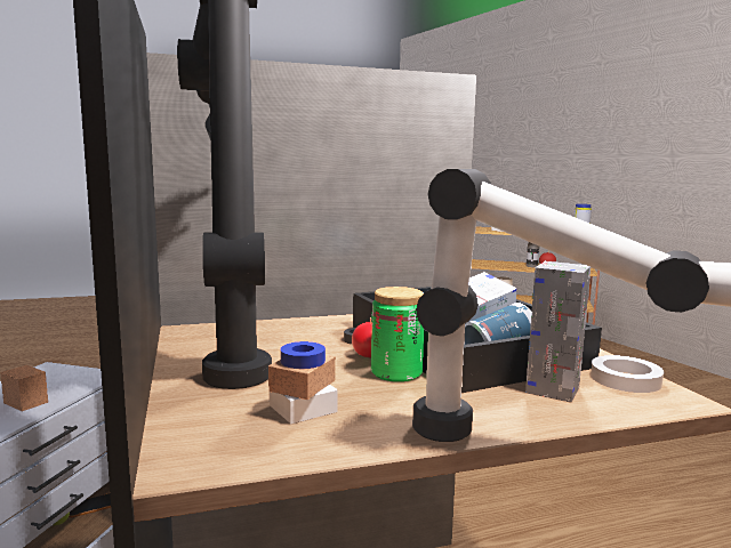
Give me the direct distance from point (71, 409) to the box at (557, 330). Report lengths in centimetres.

Around 139.2 cm

Checking: how far is the box at (557, 330) from my camera right now (centimetres)?

Around 85.8 cm

What depth does the camera see point (487, 327) at (centimetres)?

Around 95.3 cm

Between point (59, 528) and point (221, 180), what's closest to the camera?

Point (221, 180)

Point (71, 409) — depth (centimetres)?

Around 162.0 cm

